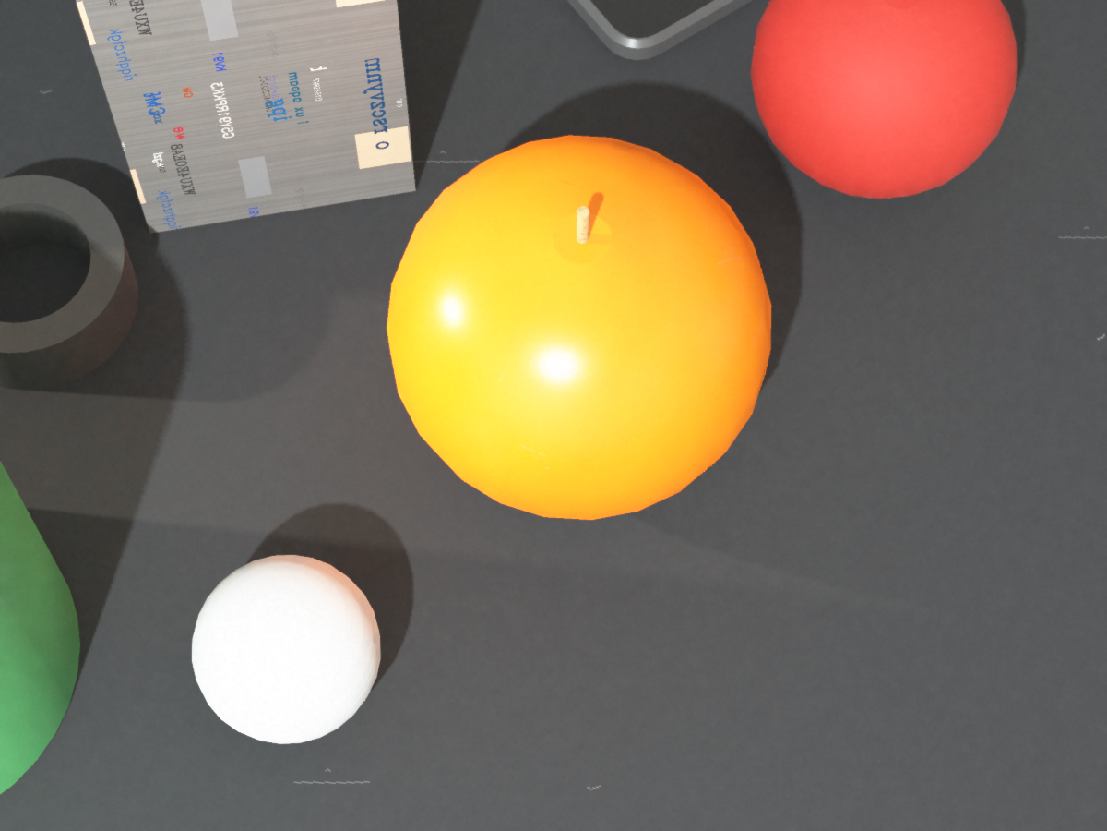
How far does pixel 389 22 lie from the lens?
466 millimetres

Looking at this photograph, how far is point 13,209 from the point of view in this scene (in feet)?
1.663

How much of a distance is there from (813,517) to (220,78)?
0.166 metres

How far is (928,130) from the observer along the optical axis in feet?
1.599

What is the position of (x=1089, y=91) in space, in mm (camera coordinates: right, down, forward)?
(136, -82, 544)

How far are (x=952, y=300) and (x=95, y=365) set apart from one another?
205 mm

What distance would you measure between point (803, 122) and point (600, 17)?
2.95 inches

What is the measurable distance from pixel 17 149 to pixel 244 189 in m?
0.064

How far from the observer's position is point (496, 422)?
0.438 m

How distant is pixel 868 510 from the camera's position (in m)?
0.493

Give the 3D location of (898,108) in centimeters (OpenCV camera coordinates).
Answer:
(7.8, -6.9, 48.4)

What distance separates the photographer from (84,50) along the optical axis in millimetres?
547

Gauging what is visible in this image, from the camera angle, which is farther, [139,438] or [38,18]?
[38,18]

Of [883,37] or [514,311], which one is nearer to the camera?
[514,311]

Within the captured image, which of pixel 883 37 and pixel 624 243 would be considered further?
pixel 883 37

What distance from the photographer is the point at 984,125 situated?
495 millimetres

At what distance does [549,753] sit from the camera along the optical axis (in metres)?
0.468
